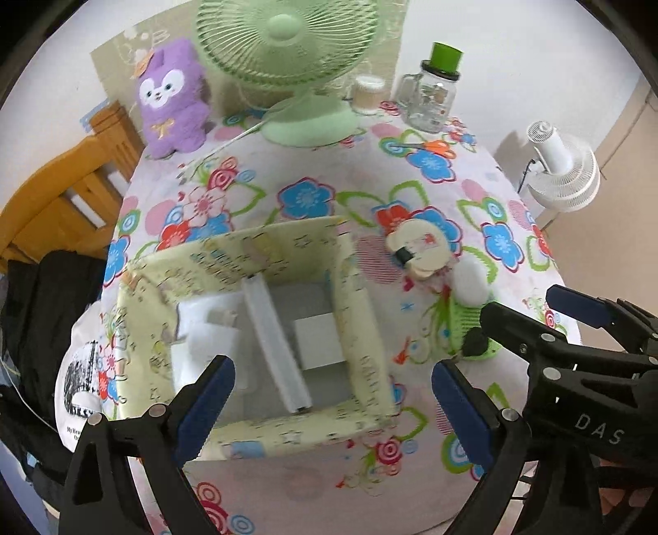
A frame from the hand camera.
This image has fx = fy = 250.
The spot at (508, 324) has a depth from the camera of 9.9 centimeters.
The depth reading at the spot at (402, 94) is 37.1 centimeters.
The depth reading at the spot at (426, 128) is 38.7 centimeters.
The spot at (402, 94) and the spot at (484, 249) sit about 33.9 centimeters from each other.
